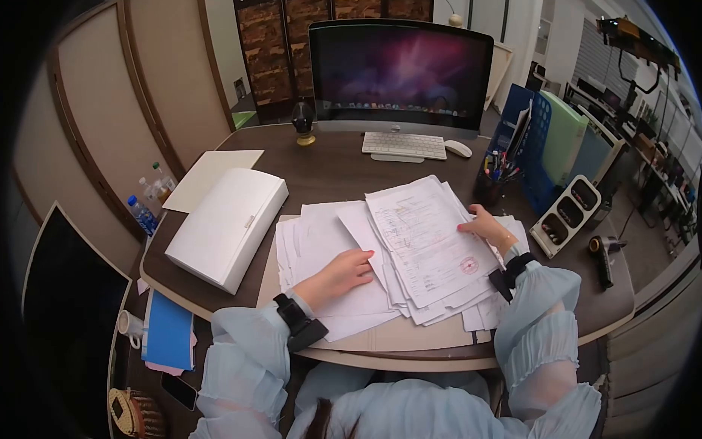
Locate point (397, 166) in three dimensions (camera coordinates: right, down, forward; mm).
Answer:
(141, -161, 689)

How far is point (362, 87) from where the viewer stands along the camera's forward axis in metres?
1.20

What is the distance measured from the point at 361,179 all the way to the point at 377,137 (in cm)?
21.0

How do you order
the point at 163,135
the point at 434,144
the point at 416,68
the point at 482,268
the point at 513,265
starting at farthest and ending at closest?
the point at 163,135 > the point at 434,144 > the point at 416,68 > the point at 482,268 > the point at 513,265

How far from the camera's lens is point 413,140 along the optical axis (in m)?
0.75

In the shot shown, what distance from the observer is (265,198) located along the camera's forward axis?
54.4cm

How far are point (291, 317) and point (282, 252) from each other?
0.20 metres

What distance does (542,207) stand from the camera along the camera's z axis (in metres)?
0.52

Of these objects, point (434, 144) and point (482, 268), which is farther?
point (434, 144)

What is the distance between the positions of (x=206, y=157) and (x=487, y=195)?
1.03 metres

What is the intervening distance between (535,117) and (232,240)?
3.049ft

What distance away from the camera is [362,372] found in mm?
462

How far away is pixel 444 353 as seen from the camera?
35.8 cm

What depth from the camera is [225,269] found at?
42.6 cm

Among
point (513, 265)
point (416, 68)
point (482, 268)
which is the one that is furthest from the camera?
point (416, 68)

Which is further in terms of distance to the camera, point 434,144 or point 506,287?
point 434,144

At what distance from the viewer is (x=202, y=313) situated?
43.7cm

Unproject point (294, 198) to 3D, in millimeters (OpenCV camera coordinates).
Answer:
(-156, -56, 619)

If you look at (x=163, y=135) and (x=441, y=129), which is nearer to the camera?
(x=441, y=129)

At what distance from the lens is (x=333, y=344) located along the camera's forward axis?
0.38 meters

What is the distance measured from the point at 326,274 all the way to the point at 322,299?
4.3 centimetres

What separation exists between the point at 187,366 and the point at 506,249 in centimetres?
80.9

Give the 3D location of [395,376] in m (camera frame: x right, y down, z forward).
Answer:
(0.105, 0.394, 0.475)
